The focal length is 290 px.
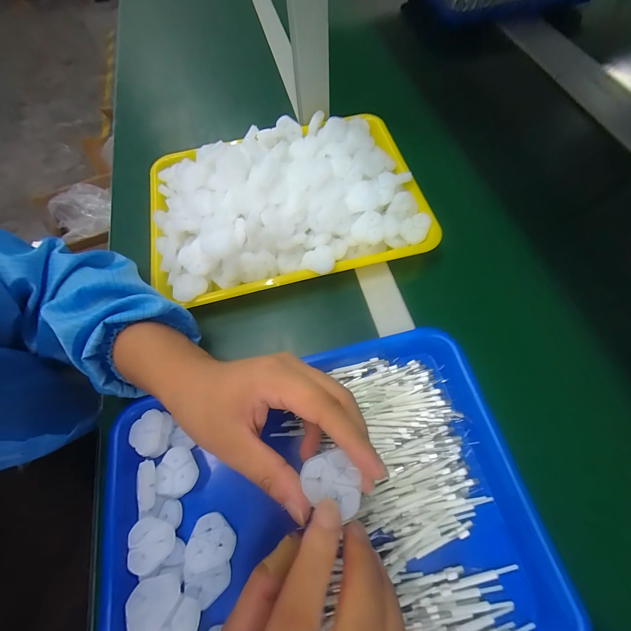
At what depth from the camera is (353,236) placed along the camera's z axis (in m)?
0.32

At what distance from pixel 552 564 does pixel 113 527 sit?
36.1 cm

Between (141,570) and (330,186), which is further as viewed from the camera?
(330,186)

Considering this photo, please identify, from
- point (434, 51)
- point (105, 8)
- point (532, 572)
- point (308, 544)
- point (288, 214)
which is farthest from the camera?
point (105, 8)

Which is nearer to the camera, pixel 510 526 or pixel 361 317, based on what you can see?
pixel 510 526

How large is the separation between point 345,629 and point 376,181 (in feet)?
1.21

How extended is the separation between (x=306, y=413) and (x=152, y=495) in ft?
0.57

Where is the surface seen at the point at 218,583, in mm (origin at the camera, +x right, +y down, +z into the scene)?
(-76, 210, 226)

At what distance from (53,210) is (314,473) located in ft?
2.65

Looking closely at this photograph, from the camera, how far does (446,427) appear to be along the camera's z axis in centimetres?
26.3

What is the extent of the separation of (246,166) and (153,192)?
140mm

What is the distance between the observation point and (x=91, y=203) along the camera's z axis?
67.4 centimetres

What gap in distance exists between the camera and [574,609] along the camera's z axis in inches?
7.93

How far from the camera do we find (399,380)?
10.91 inches

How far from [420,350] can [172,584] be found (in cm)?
28.4

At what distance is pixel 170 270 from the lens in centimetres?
32.3

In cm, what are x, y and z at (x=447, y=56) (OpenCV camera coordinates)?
(30.4, -59.7, 66.6)

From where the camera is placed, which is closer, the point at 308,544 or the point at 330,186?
the point at 308,544

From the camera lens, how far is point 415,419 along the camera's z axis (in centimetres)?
25.6

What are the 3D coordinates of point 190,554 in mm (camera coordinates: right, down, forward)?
(-98, 187, 226)

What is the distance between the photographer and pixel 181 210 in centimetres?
34.1

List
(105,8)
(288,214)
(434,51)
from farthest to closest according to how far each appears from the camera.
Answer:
(105,8)
(434,51)
(288,214)

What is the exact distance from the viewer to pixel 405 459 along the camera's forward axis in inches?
9.76
